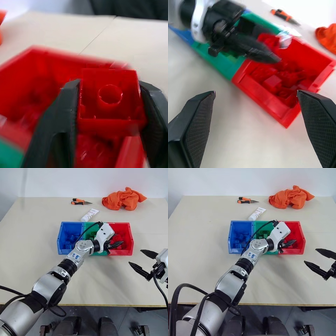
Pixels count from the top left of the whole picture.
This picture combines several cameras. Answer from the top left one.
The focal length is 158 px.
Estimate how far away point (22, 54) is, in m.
0.228
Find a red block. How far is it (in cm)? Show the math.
Location: (108, 98)
Opposite edges: (112, 69), (112, 136)
Span in the image = 136 - 69 = 67 px
Real span ≈ 3.6 cm
Distance from the camera = focal length * real span / span in the image = 158 * 3.6 / 67 = 8.5 cm
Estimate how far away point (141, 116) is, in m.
0.073
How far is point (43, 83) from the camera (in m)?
0.246
